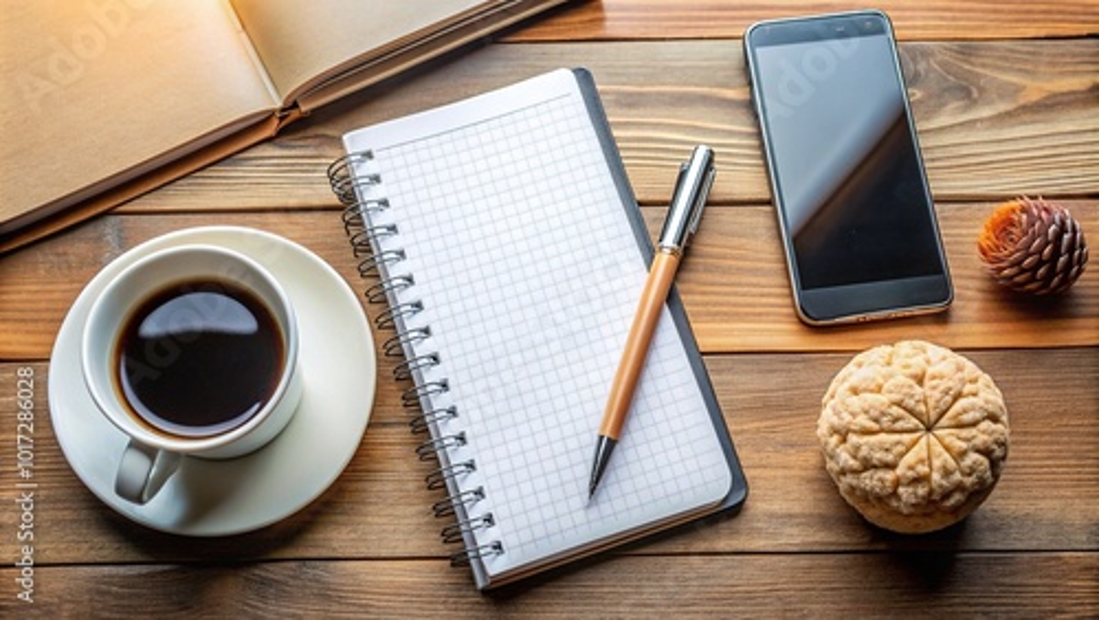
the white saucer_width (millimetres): 135
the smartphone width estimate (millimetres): 67
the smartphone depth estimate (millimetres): 821
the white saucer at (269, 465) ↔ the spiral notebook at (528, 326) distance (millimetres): 126
